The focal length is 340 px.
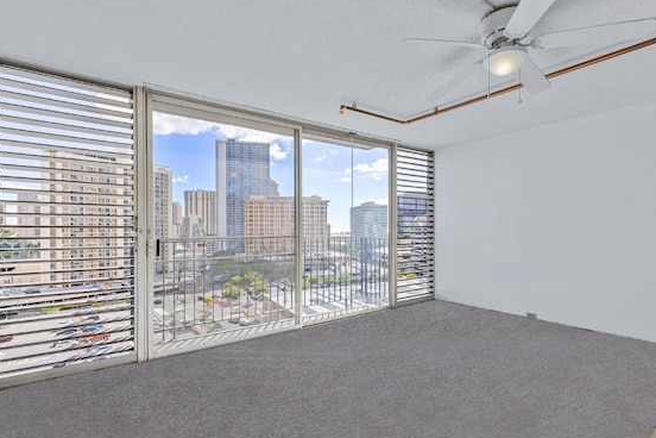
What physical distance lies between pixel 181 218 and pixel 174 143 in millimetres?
682

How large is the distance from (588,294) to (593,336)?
0.47 m

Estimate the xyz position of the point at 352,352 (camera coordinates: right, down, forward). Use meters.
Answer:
(0.22, 1.20, 3.00)

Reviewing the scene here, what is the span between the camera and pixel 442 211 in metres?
5.07

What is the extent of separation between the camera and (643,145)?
3.20m

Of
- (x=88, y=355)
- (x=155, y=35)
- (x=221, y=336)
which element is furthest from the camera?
(x=221, y=336)

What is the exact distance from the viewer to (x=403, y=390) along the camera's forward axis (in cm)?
226

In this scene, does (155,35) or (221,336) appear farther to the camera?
(221,336)

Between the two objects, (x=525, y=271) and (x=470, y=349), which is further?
(x=525, y=271)

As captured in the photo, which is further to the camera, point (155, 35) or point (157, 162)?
point (157, 162)

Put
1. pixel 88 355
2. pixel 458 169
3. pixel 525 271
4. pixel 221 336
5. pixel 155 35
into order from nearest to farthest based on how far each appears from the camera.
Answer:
pixel 155 35 < pixel 88 355 < pixel 221 336 < pixel 525 271 < pixel 458 169

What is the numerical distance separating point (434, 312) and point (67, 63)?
4371mm

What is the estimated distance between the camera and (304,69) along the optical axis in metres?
2.55

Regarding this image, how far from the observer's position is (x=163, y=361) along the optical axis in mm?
2886

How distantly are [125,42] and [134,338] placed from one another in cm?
221

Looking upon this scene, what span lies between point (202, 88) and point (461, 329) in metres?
3.45

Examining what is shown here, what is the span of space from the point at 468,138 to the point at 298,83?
2737mm

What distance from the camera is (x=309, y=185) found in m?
3.96

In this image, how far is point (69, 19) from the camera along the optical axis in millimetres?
2008

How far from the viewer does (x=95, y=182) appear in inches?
108

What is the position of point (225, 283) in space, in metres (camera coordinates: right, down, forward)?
(-1.06, 0.68, 3.57)

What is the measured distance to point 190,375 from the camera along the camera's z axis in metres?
2.60

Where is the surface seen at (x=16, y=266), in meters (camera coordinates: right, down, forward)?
(-2.19, 0.34, 2.47)
